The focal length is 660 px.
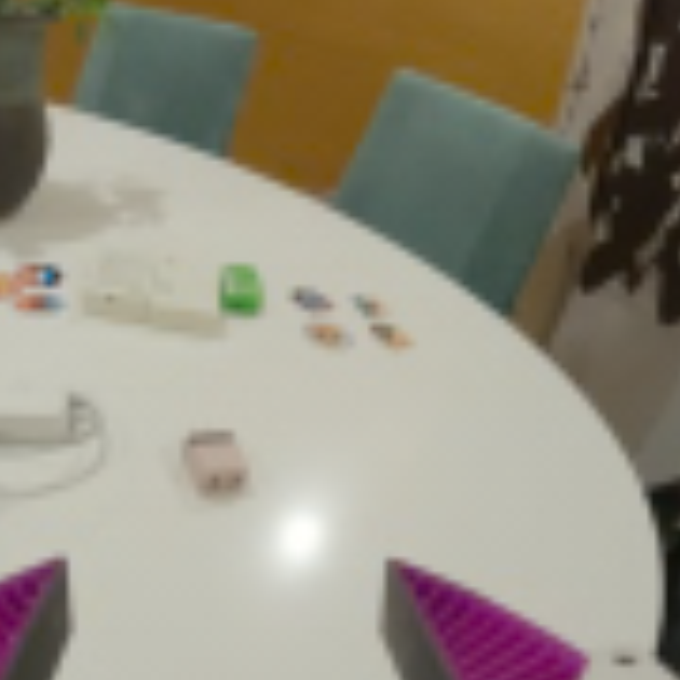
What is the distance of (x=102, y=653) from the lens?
1.187ft

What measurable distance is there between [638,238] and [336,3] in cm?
172.2

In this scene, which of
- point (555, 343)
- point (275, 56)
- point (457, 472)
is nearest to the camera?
point (457, 472)

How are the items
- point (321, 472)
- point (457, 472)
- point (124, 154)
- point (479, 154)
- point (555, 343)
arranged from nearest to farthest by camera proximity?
point (321, 472)
point (457, 472)
point (124, 154)
point (479, 154)
point (555, 343)

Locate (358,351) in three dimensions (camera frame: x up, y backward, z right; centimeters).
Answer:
(-1.3, -75.7, 2.2)

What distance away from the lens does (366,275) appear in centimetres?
93.9

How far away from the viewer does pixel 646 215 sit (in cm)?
136.6

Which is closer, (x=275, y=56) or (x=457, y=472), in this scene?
(x=457, y=472)

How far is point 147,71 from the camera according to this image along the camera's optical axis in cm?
159.7

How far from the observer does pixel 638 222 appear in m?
1.38

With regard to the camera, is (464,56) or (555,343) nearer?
(555,343)

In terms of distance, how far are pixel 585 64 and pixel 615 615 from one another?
4.580 feet

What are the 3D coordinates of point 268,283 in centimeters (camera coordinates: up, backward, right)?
(7.2, -83.6, -9.0)

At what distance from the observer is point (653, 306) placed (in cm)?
147.7

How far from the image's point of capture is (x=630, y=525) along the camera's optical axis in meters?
0.62

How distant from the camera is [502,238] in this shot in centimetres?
130.9

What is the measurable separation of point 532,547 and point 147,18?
1.60 meters

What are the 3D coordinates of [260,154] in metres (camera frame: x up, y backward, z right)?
(0.825, -2.857, -0.339)

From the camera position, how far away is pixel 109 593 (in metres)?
0.40

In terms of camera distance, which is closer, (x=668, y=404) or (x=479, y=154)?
(x=479, y=154)

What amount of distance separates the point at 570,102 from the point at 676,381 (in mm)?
771

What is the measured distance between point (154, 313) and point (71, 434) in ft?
0.65

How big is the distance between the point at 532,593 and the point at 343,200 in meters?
1.15
